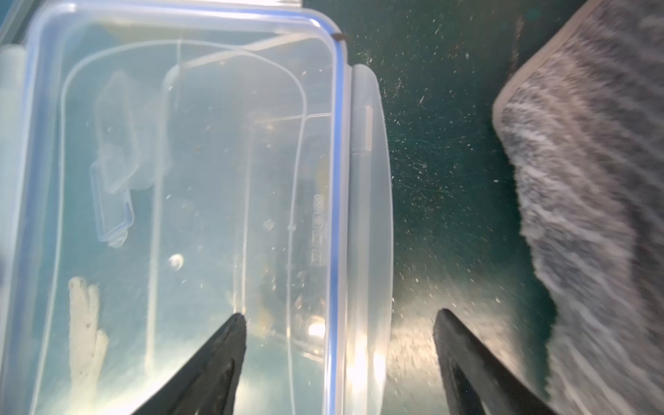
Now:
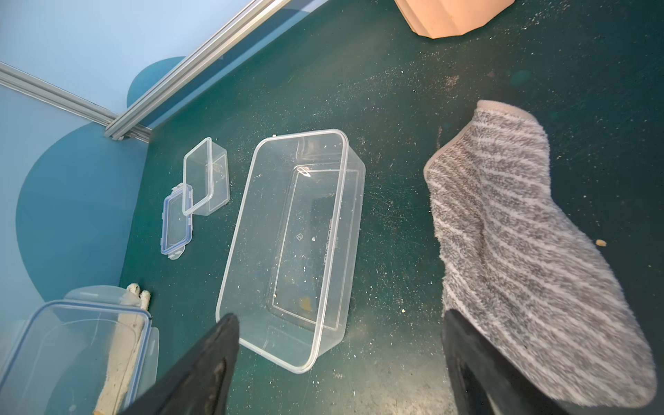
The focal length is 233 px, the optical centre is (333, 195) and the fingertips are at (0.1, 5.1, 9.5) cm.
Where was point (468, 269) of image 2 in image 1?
[629, 323]
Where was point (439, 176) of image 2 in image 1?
[537, 119]
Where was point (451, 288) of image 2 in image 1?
[587, 361]
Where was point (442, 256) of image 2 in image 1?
[549, 278]
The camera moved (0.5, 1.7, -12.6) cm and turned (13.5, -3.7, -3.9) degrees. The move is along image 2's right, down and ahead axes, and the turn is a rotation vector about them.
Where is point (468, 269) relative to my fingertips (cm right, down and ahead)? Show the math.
Same point in image 1: (629, 323)
Lens distortion: small
With the camera's turn undone = (629, 323) rotated by (-13.5, 3.7, 3.9) degrees = (729, 456)
Shift in x = 729 − 468 = 261 px
Pixels from centre = 729 − 333 = 396 px
Depth = (focal length × move right − pixels from centre × move ahead) ÷ shift = (233 × 0.5 − 396 × (-12.6)) ÷ 261 = (116.5 − (-4989.6)) ÷ 261 = 5106.1 ÷ 261 = 19.6 cm
Right of the camera ≈ 11.4 cm
Down from the camera ≈ 5.8 cm
Offset = (right, down, depth) − fingertips = (11.4, 5.8, 19.6) − (0.1, 5.1, 9.5) = (11.3, 0.7, 10.1) cm
Is that point where the fingertips would close? no
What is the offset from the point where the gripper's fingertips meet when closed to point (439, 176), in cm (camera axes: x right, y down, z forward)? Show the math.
Same point in image 1: (537, 119)
Lens distortion: small
With the camera's turn undone = (537, 119) rotated by (-13.5, 3.7, 3.9) degrees = (559, 188)
Shift in x = 559 − 439 = 120 px
Pixels from centre = 559 − 333 = 226 px
Depth = (focal length × move right − pixels from centre × move ahead) ÷ shift = (233 × 0.5 − 226 × (-12.6)) ÷ 120 = (116.5 − (-2847.6)) ÷ 120 = 2964.1 ÷ 120 = 24.7 cm
Right of the camera = (x − centre x) × depth ÷ focal length = (439 − 333) × 24.7 ÷ 233 = 11.2 cm
Down from the camera = (y − centre y) × depth ÷ focal length = (176 − 195) × 24.7 ÷ 233 = -2.0 cm
Offset = (right, down, depth) − fingertips = (11.2, -2.0, 24.7) − (0.1, 5.1, 9.5) = (11.1, -7.1, 15.2) cm
Is that point where the fingertips would close? no
